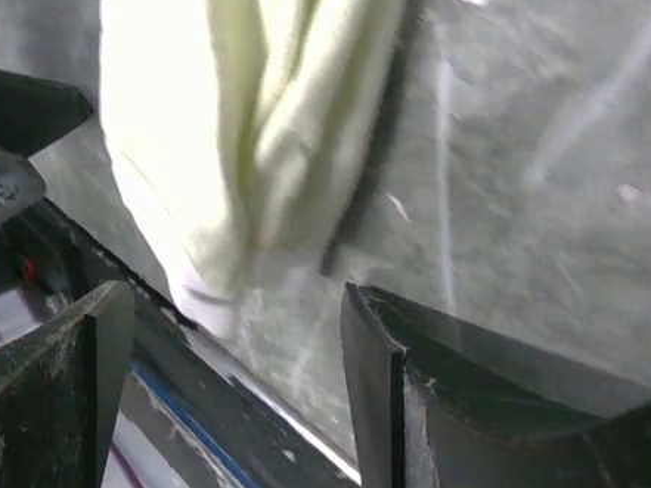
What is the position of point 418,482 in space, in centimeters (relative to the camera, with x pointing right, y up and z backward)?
(1.2, -3.1, -8.5)

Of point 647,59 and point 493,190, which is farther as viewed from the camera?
point 493,190

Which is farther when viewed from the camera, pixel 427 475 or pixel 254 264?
pixel 254 264

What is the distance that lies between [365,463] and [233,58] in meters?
0.08

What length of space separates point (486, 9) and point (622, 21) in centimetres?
2.0

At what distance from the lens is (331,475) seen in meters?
0.20

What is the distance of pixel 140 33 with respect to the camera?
5.01 inches

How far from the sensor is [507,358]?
4.97 inches

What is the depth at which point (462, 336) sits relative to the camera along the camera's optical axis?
13.3cm

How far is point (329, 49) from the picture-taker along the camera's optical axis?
0.347 ft

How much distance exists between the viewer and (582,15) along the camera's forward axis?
88mm

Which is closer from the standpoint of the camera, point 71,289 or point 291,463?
point 291,463

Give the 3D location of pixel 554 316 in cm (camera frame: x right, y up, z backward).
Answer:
(3.9, -1.2, -11.4)

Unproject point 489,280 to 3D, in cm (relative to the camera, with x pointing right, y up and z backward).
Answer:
(3.0, -0.7, -12.1)

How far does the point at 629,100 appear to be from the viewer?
0.09 m

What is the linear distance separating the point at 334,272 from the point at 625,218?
2.93 inches

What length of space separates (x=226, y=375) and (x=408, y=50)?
0.514 ft

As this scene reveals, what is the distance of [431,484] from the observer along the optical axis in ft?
0.26

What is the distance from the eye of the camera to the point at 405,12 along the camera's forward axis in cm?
10.9

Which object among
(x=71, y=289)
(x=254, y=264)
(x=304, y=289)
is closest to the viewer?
(x=254, y=264)

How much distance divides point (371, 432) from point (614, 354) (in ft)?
0.14

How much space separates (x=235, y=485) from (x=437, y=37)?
217 mm

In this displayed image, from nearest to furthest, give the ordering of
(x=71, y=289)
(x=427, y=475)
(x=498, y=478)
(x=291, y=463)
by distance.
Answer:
(x=498, y=478), (x=427, y=475), (x=291, y=463), (x=71, y=289)
